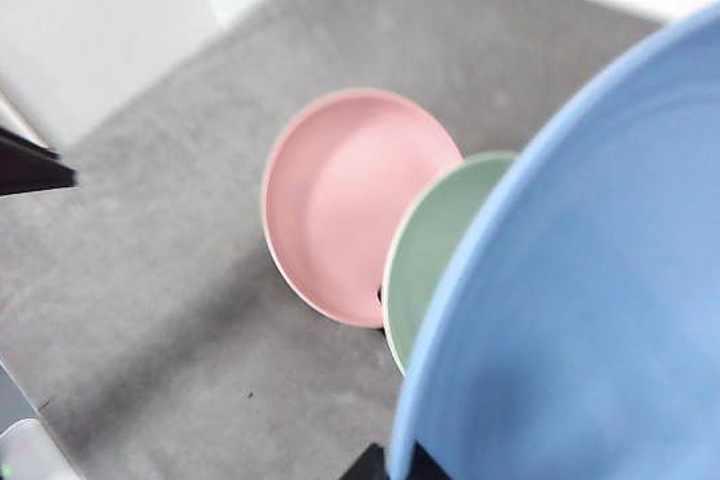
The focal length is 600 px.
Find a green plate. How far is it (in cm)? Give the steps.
Location: (436, 221)
Endpoints: (385, 330), (476, 155)
Apparent span = √((476 − 385)² + (330 − 155)²) = 197 px
Physical span ≈ 13.9 cm
Depth = focal length × physical span / apparent span = 600 × 13.9 / 197 = 42.3 cm
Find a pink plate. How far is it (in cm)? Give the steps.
Location: (359, 153)
Endpoints: (299, 295), (395, 94)
Apparent span = √((395 − 299)² + (295 − 94)²) = 223 px
Physical span ≈ 18.7 cm
Depth = focal length × physical span / apparent span = 600 × 18.7 / 223 = 50.3 cm
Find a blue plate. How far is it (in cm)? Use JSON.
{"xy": [609, 377], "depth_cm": 16.5}
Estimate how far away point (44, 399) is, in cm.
59.8
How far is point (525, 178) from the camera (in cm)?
11.2
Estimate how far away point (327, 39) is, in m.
0.81
